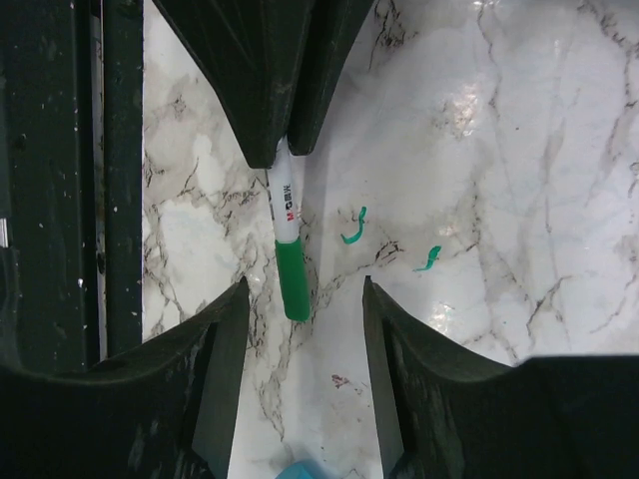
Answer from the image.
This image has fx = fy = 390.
farther item, pixel [46, 146] vs pixel [454, 223] = Pixel [46, 146].
depth difference (pixel [362, 239] farther than pixel [447, 376]) = 11.5 cm.
camera-to-pixel [139, 230] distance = 21.4 cm.
shallower of pixel [533, 214] and pixel [183, 28] = Pixel [183, 28].
